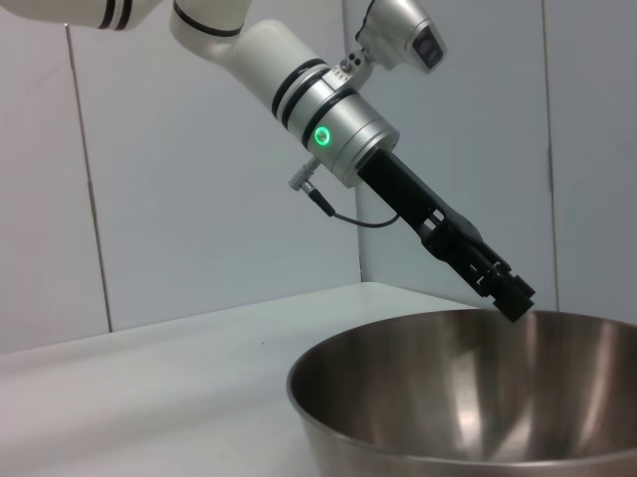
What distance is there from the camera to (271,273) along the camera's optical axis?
0.965 meters

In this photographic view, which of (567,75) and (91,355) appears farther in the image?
(91,355)

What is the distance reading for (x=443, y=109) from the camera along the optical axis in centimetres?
80.5

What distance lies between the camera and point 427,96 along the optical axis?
0.829 meters

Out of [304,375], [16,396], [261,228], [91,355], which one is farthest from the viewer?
[261,228]

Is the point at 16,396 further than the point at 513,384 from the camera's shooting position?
Yes

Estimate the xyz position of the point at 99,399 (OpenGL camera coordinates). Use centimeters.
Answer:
(-21.9, -15.5, -58.9)

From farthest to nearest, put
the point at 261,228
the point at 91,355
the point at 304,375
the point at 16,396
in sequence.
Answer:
the point at 261,228, the point at 91,355, the point at 16,396, the point at 304,375

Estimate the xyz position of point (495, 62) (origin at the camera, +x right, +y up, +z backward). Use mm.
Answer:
(200, 210, -714)

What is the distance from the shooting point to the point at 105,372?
67.4 cm

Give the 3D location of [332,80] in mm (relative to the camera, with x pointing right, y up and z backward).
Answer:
(6, 126, -479)

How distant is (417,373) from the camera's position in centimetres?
43.4

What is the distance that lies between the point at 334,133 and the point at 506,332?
195mm

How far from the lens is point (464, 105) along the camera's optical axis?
2.525ft

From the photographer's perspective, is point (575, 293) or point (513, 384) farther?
point (575, 293)

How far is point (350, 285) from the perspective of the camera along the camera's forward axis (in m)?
1.027

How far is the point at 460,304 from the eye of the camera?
2.724 ft

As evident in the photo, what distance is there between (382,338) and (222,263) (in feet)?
1.731

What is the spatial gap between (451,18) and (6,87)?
1.856 feet

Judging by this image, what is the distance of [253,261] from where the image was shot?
37.35 inches

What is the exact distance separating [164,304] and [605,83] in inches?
25.15

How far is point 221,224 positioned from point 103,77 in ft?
0.854

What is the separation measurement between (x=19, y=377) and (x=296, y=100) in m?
0.461
